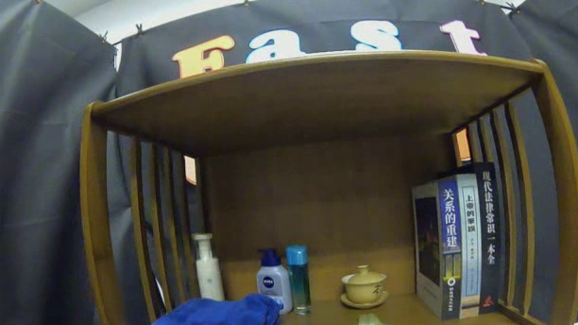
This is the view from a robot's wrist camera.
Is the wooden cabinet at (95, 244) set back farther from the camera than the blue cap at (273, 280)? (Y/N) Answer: N
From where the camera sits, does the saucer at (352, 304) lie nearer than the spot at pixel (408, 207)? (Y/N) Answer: Y
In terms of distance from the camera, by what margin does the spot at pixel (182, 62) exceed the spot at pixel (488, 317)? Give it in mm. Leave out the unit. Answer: 1126
